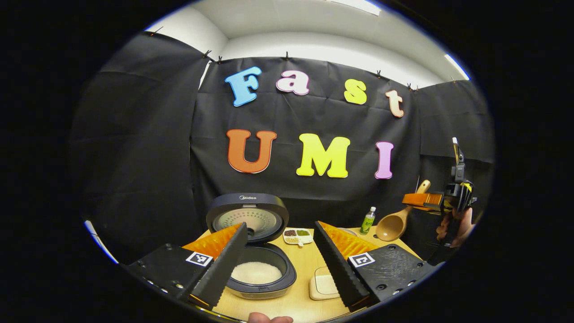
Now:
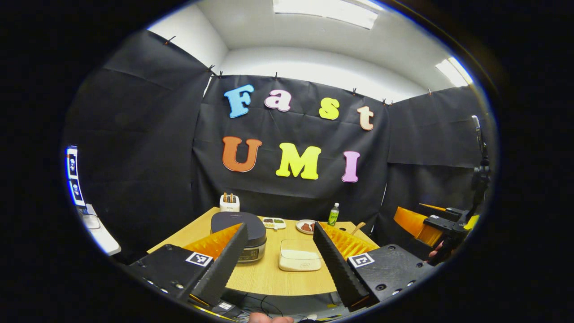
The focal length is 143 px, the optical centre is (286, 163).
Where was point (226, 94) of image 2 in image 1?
[227, 79]
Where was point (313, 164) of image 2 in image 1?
[341, 159]
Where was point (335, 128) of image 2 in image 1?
[364, 114]
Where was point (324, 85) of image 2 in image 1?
[346, 66]
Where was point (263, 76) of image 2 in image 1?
[272, 57]
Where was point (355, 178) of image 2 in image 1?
[389, 174]
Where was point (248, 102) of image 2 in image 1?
[256, 86]
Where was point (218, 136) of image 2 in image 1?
[221, 130]
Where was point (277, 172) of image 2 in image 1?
[298, 171]
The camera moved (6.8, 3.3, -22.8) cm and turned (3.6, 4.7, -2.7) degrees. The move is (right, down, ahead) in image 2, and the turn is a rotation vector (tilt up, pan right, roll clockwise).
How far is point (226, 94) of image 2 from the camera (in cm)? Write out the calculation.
Same point in image 1: (227, 79)
Lens distortion: too large to triangulate
Depth ≈ 103.0 cm
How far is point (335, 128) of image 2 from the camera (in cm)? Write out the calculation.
Same point in image 1: (364, 114)
Lens distortion: too large to triangulate
Depth ≈ 111.2 cm
